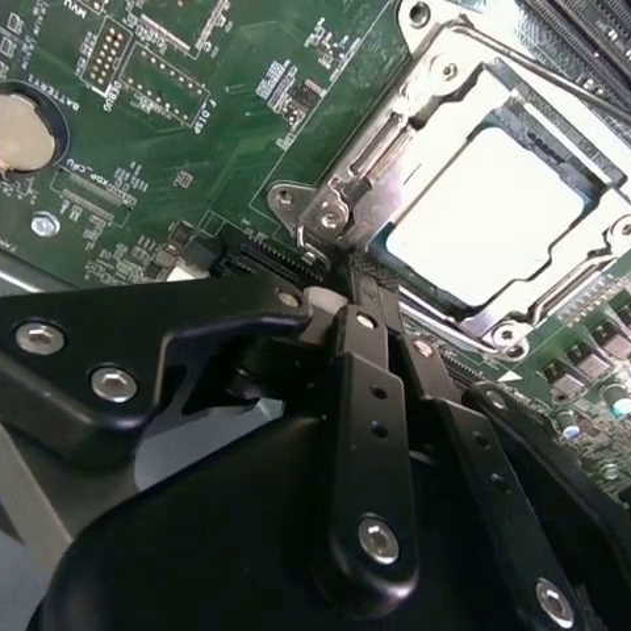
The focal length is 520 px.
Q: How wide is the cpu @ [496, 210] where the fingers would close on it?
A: 0.044m
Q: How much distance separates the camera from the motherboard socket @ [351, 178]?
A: 0.139m
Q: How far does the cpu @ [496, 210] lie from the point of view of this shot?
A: 0.141m
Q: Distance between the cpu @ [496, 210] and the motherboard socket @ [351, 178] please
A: 0.040m
